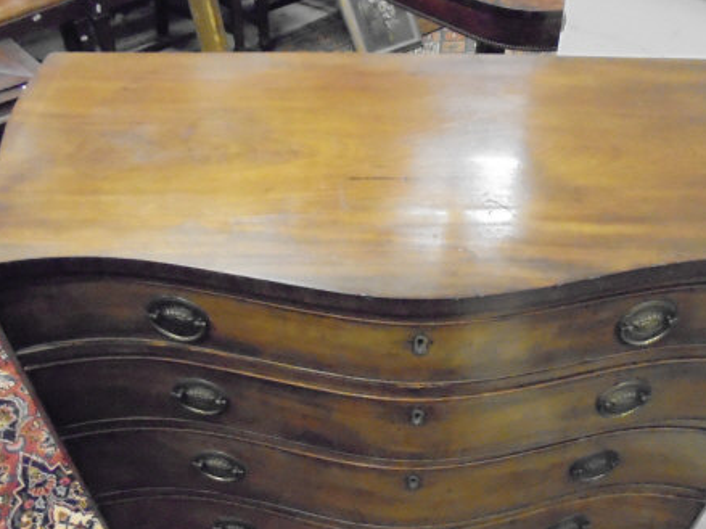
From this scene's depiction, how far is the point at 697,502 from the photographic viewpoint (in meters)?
1.27

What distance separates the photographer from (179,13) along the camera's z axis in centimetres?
387

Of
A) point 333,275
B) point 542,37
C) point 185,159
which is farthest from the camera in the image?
point 542,37

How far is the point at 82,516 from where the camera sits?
178cm

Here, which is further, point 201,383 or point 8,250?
point 201,383

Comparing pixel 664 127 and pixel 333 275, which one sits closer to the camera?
pixel 333 275

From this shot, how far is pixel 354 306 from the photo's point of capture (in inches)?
34.7

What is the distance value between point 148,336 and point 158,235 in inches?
7.0

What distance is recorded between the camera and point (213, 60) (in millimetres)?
1284

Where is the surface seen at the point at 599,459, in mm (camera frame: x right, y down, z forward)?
(433, 342, 1182)

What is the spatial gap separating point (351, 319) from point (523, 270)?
0.23 metres

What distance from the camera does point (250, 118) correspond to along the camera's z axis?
1.14 metres

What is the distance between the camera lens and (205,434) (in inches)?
46.0

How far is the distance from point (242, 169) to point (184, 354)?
284 mm

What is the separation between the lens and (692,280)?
3.04 feet

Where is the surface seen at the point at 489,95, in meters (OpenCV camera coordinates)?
(0.23, -0.29, 1.19)

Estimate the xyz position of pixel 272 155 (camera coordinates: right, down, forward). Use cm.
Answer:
(-12, -16, 106)

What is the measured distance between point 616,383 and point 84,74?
1.02m

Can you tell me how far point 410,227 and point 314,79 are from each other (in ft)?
1.40

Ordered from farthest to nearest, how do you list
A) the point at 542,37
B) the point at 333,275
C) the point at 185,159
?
the point at 542,37 > the point at 185,159 > the point at 333,275

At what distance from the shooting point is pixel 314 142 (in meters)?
1.09

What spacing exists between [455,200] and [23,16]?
2.25 metres

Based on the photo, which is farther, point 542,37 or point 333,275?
point 542,37
